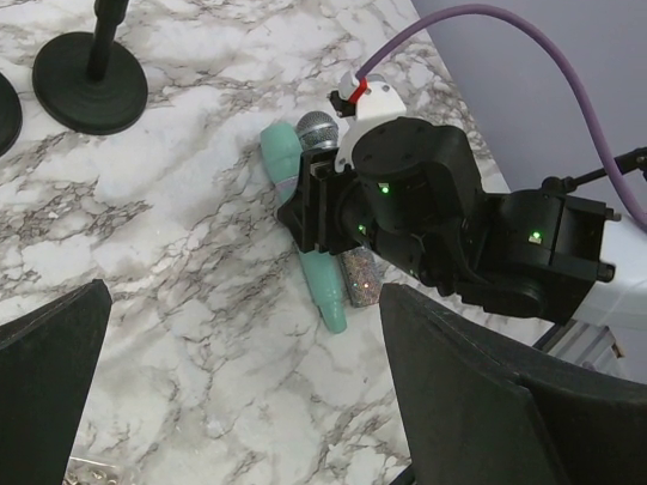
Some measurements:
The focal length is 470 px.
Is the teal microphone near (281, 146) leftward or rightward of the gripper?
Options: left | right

right

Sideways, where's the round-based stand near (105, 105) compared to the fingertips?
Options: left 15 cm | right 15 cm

left 15 cm

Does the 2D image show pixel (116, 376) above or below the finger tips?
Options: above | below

below

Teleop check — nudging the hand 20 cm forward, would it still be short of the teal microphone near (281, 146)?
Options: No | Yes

Yes

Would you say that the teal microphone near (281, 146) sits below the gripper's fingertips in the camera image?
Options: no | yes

no

